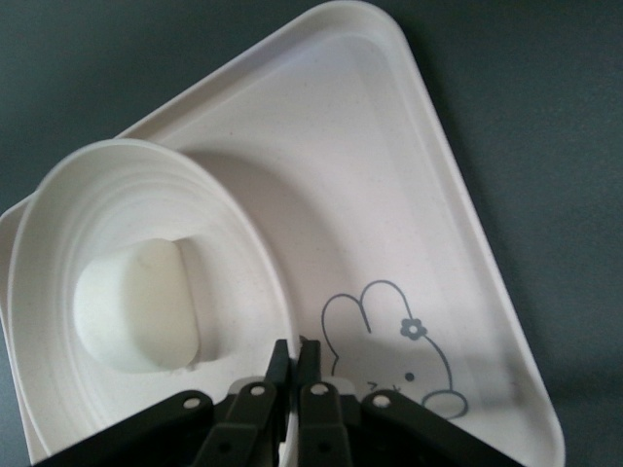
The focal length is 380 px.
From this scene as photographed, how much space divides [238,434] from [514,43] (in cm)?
16.9

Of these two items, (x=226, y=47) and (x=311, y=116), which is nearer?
(x=311, y=116)

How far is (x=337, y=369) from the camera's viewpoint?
172 mm

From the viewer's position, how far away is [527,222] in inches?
5.74

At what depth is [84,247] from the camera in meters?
0.202

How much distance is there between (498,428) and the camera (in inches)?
5.68

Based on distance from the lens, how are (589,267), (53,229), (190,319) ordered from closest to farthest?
(589,267) < (190,319) < (53,229)

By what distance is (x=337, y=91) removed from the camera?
17.2 cm

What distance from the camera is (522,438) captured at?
14.1 centimetres

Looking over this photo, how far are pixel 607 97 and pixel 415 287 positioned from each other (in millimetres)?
100

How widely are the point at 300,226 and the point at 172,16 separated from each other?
0.487 feet

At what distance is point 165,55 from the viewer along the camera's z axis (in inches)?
8.55

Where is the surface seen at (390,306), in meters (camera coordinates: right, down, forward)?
(0.033, 0.031, 0.162)

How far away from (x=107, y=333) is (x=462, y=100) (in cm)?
17.1

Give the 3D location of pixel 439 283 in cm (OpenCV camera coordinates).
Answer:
(5.1, 2.0, 15.4)

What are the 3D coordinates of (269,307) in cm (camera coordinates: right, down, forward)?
(-2.0, 3.3, 17.2)

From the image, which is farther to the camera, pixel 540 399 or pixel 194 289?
pixel 194 289

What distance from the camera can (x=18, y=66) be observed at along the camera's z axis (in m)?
0.270

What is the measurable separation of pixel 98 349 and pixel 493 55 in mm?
199

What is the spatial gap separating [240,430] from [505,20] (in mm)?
174

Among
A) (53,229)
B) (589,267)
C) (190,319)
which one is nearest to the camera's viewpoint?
(589,267)

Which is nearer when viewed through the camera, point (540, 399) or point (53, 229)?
point (540, 399)

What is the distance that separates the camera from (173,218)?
183 millimetres
